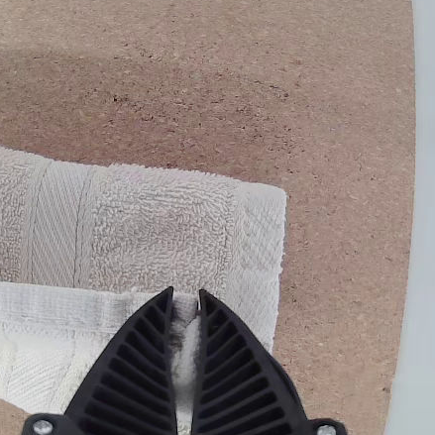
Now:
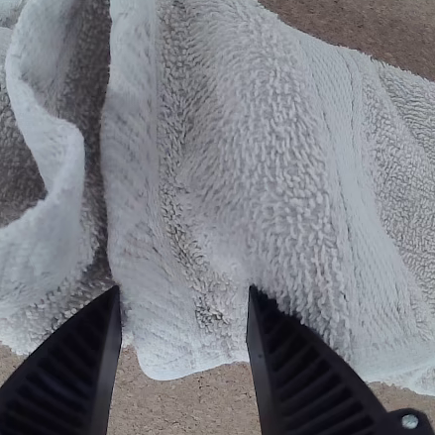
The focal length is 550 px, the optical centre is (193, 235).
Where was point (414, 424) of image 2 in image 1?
on the gripper
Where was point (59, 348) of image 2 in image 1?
on the gripper
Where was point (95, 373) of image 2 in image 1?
on the gripper
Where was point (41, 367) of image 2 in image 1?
on the gripper
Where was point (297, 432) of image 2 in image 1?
on the gripper
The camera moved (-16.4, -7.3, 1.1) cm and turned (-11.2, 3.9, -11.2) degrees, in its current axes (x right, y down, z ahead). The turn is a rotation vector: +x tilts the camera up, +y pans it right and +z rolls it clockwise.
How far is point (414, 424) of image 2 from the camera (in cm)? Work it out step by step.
Match in image 1: it moves with the camera, so can't triangulate
Depth by eye ≈ 8.2 cm
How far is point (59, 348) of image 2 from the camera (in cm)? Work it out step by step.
Match in image 1: it moves with the camera, so can't triangulate
Depth by eye ≈ 10.7 cm
